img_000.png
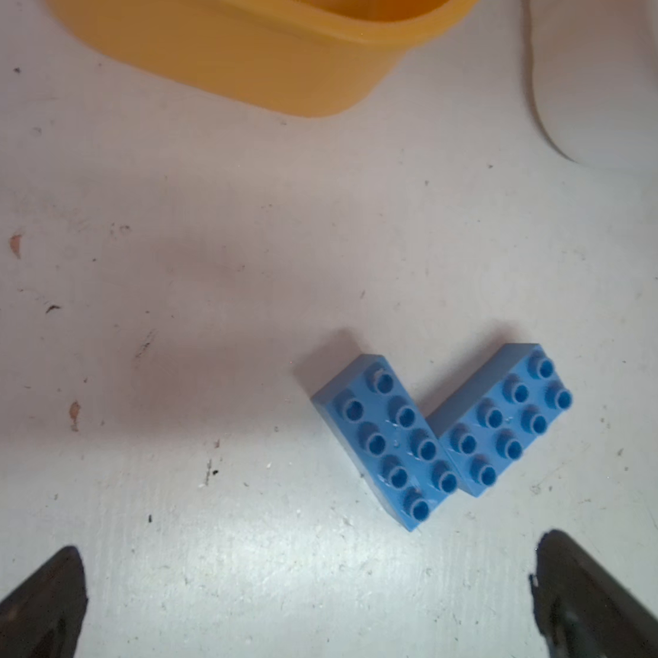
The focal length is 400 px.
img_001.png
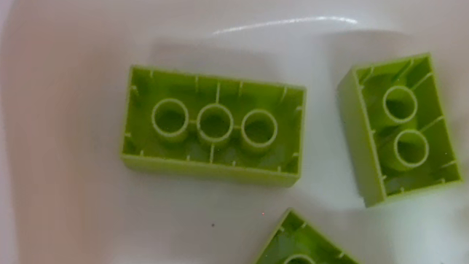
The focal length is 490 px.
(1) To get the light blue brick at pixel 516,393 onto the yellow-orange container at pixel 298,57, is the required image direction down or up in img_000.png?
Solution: up
